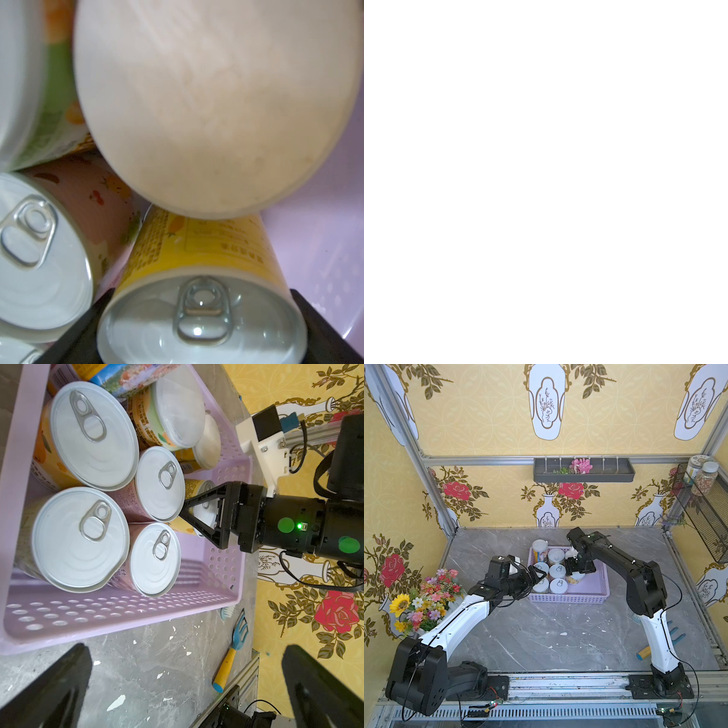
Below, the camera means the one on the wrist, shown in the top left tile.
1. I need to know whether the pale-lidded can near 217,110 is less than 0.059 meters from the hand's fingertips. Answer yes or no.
No.
